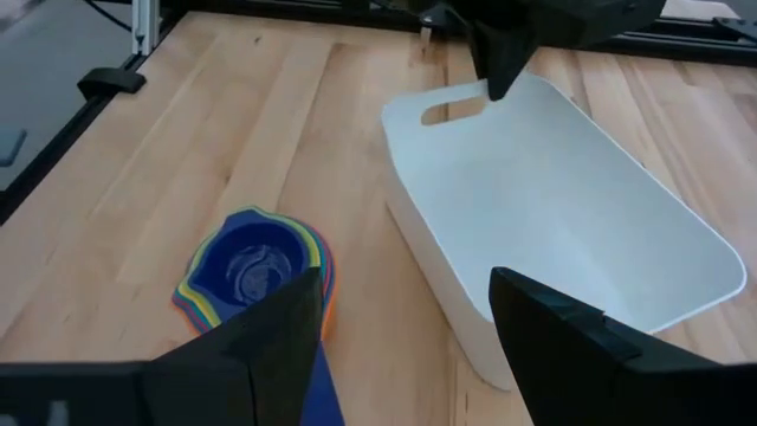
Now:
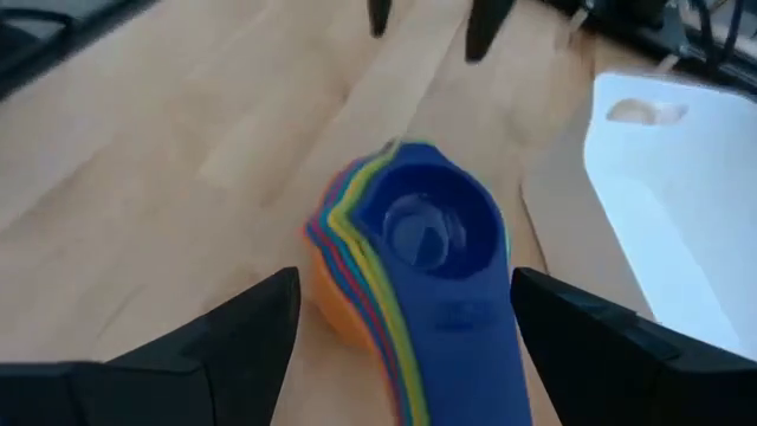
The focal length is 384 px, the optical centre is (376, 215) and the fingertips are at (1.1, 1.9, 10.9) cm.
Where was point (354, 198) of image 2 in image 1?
[194, 268]
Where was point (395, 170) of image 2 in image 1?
[224, 238]
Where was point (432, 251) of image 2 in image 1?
[272, 285]
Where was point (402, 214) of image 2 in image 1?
[247, 266]
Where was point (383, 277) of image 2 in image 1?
[218, 319]
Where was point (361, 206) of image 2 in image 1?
[195, 273]
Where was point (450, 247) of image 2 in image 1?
[283, 278]
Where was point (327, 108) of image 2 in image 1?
[212, 193]
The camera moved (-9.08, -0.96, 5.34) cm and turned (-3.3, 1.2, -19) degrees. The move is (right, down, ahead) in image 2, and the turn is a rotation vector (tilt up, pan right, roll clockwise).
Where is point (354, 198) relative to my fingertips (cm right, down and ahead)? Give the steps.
In image 1: (194, 268)
Lens distortion: small
Corrected for the turn = (194, 268) rotated by (3.3, -1.2, 19) degrees = (181, 183)
Parallax in x = 181 - 354 = -173 px
Pixels from centre = 181 - 376 = -195 px
Depth = (focal length * move right - pixels from centre * move ahead) / parallax = (384 * (-9.08) - (-195) * 5.34) / (-173) = (-3486.72 - (-1041.3)) / (-173) = -2445.42 / (-173) = 14.1 cm
Right of the camera = (x - centre x) * depth / focal length = (354 - 376) * 14.1 / 384 = -0.8 cm
Down from the camera = (y - centre y) * depth / focal length = (198 - 215) * 14.1 / 384 = -0.6 cm
From the fingertips = (right, down, depth) - fingertips = (-0.8, -0.6, 14.1) - (1.1, 1.9, 10.9) = (-1.9, -2.5, 3.2) cm
Between the fingers? no
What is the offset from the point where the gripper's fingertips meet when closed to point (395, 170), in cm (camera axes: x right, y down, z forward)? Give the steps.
In image 1: (224, 238)
Lens distortion: small
Corrected for the turn = (224, 238) rotated by (3.3, -1.2, 19) degrees = (219, 164)
Parallax in x = 219 - 395 = -176 px
Pixels from centre = 219 - 376 = -157 px
Depth = (focal length * move right - pixels from centre * move ahead) / parallax = (384 * (-9.08) - (-157) * 5.34) / (-176) = (-3486.72 - (-838.38)) / (-176) = -2648.34 / (-176) = 15.0 cm
Right of the camera = (x - centre x) * depth / focal length = (395 - 376) * 15.0 / 384 = 0.7 cm
Down from the camera = (y - centre y) * depth / focal length = (170 - 215) * 15.0 / 384 = -1.8 cm
From the fingertips = (right, down, depth) - fingertips = (0.7, -1.8, 15.0) - (1.1, 1.9, 10.9) = (-0.4, -3.7, 4.1) cm
Between the fingers? no
